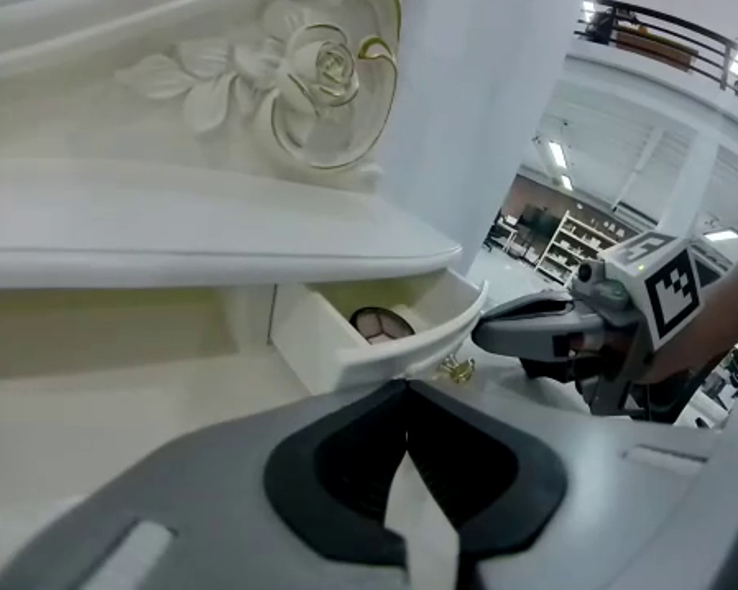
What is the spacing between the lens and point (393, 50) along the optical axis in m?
0.163

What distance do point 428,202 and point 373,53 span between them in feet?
0.815

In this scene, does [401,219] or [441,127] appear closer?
[401,219]

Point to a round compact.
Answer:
[380, 324]

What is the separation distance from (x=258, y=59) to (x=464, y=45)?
26.7 cm

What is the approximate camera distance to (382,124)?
0.213 meters

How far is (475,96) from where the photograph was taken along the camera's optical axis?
285 mm

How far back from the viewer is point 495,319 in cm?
19.6

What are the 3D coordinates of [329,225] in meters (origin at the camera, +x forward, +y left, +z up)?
(0.147, 0.024, 0.041)

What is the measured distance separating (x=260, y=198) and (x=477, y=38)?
0.357 m

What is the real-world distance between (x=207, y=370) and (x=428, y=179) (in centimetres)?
35.4

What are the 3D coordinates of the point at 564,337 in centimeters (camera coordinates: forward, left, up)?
(15.3, -14.5, -3.7)

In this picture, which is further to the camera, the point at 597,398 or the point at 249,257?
the point at 597,398

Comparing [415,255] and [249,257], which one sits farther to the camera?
[415,255]

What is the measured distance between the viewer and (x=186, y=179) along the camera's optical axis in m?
0.134

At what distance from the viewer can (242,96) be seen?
5.41 inches

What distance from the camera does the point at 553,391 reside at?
8.76 inches

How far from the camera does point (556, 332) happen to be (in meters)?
0.156
